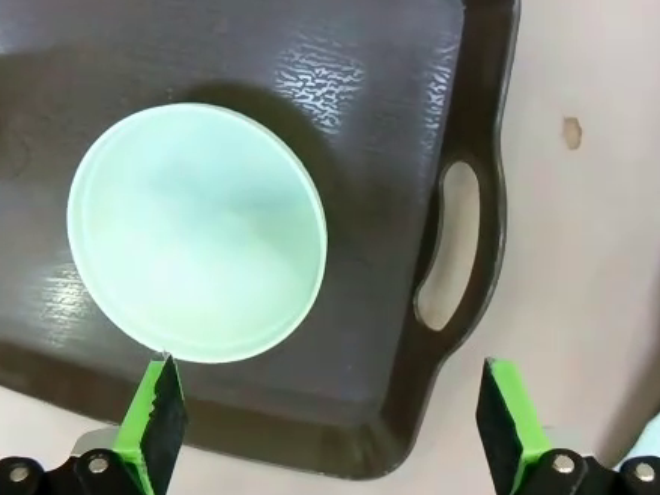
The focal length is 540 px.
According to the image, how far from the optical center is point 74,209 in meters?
0.218

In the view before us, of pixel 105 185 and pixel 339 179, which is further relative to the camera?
pixel 339 179

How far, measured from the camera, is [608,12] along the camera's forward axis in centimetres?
21.8

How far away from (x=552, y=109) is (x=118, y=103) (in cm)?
21.4

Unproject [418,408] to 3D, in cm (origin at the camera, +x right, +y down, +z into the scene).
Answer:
(4.7, 8.6, 28.0)

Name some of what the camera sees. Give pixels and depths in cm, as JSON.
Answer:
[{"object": "mint bowl", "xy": [199, 230], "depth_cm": 23.7}]

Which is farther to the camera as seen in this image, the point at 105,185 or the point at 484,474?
the point at 484,474

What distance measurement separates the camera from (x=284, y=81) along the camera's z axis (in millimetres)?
245

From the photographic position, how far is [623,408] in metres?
0.296

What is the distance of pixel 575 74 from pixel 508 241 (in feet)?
0.290

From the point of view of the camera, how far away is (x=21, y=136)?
26.9 centimetres

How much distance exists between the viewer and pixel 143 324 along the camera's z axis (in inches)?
9.44

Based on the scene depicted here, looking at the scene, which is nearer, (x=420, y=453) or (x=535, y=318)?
(x=535, y=318)

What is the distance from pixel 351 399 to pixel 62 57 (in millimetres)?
245

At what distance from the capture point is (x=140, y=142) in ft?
0.693

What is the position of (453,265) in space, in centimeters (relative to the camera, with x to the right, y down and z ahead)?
(6.2, 0.9, 26.9)

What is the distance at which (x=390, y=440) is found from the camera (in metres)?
0.299

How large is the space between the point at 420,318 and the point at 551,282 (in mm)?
72
